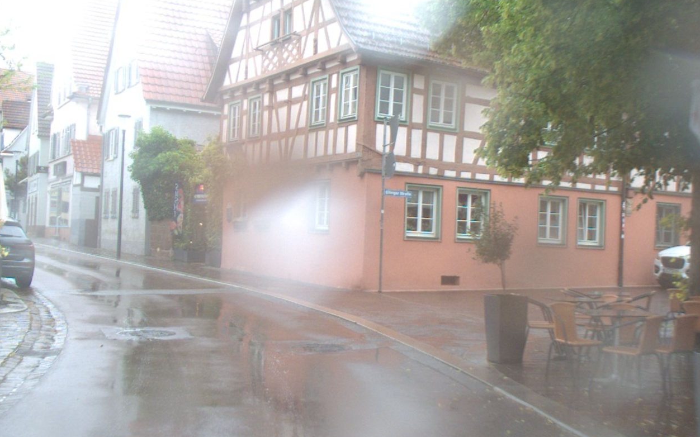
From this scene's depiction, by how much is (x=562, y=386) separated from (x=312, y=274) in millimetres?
15102

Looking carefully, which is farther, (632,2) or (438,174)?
(438,174)

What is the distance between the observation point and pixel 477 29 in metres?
14.8

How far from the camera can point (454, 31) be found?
14.4 m

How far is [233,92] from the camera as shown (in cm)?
2809

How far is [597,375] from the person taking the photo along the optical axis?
370 inches

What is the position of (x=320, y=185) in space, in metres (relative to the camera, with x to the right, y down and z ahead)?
(-0.77, -0.83, 23.73)

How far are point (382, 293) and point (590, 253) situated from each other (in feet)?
24.6

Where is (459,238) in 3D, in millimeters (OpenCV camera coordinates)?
(2777, 482, 22712)

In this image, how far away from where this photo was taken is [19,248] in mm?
19192

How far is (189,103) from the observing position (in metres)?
36.2

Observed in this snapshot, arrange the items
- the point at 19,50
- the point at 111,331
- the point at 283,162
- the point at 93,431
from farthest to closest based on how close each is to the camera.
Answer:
1. the point at 283,162
2. the point at 19,50
3. the point at 111,331
4. the point at 93,431

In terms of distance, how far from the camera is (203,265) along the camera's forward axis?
98.6 ft

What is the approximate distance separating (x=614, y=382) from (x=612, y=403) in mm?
1065

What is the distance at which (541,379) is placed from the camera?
931cm

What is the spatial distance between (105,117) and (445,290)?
25.2 meters

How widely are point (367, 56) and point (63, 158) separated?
36038 millimetres

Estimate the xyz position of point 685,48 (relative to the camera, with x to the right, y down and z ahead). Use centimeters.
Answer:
(441, -213, 1174)

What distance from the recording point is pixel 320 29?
23232mm

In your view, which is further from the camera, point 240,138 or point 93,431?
point 240,138

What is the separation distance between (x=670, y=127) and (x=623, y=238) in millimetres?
13720

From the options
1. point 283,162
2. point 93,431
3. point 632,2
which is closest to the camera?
point 93,431

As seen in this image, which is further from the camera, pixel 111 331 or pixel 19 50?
pixel 19 50
